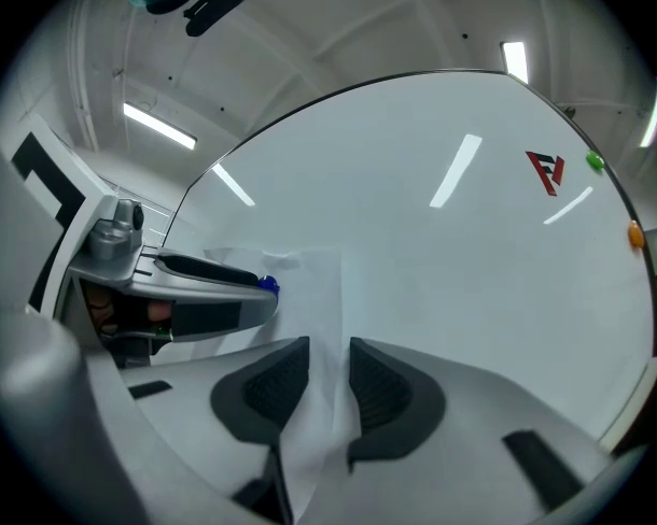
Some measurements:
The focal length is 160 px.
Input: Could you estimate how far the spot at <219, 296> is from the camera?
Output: 87 mm
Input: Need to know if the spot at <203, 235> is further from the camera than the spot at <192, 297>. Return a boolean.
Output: true
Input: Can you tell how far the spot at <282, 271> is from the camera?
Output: 155 mm
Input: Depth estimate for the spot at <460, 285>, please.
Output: 89 mm
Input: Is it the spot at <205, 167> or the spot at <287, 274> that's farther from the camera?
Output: the spot at <205, 167>
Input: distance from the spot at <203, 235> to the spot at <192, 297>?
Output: 295 mm
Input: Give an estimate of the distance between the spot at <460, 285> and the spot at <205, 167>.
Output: 4068 mm
